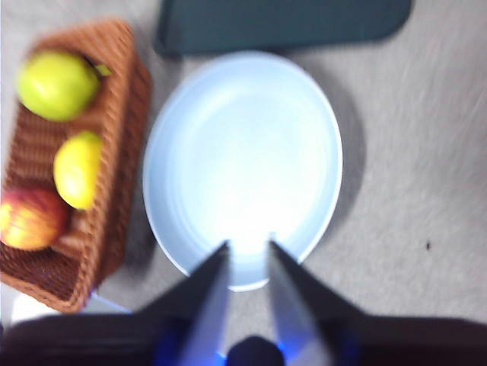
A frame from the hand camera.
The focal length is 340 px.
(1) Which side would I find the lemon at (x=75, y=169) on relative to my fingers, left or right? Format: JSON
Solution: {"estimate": "left"}
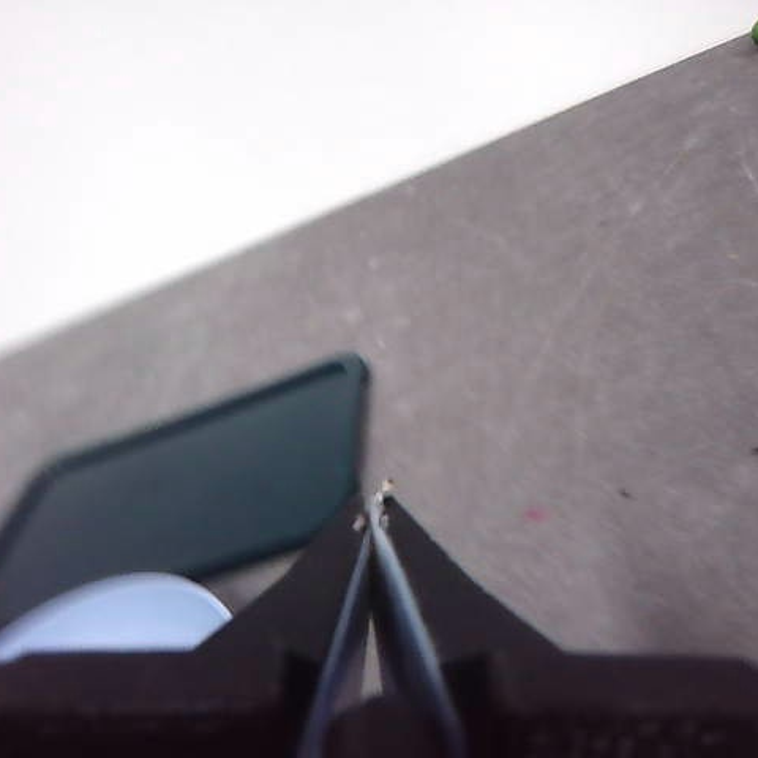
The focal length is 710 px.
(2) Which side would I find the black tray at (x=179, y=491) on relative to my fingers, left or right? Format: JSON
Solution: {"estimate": "left"}
